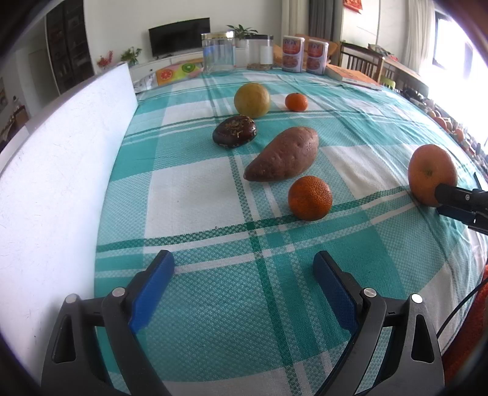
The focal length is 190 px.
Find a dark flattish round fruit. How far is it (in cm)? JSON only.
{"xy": [236, 131], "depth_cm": 17.5}
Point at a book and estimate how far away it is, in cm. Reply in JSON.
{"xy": [354, 77], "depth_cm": 43.1}
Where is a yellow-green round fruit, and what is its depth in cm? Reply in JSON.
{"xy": [251, 99], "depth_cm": 20.9}
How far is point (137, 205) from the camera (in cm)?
14.4
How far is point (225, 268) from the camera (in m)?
0.113
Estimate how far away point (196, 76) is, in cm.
40.2
